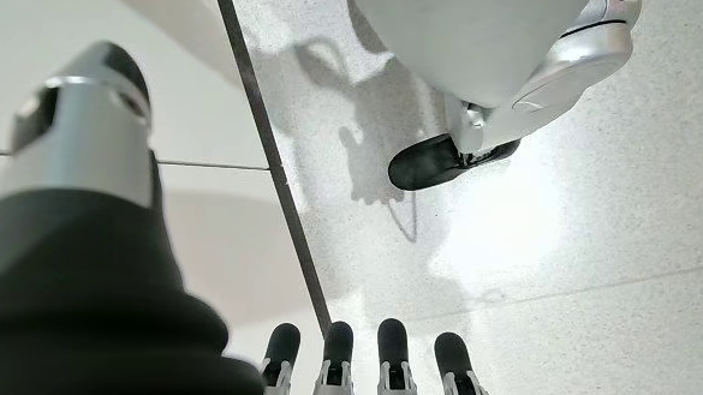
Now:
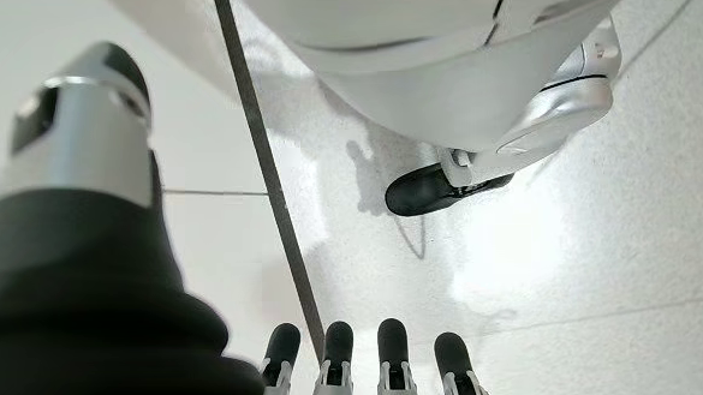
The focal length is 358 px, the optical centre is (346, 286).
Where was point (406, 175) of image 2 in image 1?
[409, 148]
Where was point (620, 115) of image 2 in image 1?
[626, 81]
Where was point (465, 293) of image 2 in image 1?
[469, 267]
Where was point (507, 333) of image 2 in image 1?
[511, 305]
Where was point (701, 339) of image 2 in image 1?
[702, 307]
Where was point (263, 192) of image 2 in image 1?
[265, 167]
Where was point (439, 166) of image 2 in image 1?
[444, 136]
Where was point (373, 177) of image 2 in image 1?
[376, 150]
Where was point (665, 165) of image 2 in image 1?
[670, 132]
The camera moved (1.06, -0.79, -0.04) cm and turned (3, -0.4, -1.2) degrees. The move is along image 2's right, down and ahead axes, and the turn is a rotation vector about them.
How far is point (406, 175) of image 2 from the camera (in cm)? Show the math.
Same point in image 1: (409, 148)
Lens distortion: small
With the camera's turn undone = (409, 148) rotated by (-3, 0.4, 1.2) degrees = (413, 170)
Shift in x = 413 − 406 = 7 px, too small to triangulate
Depth by eye ≈ 53.2 cm
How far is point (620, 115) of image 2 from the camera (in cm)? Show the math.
Same point in image 1: (626, 81)
Lens distortion: small
With the camera's turn undone = (626, 81) rotated by (-3, 0.4, 1.2) degrees = (626, 110)
Shift in x = 626 − 620 = 6 px, too small to triangulate
Depth by eye ≈ 47.9 cm
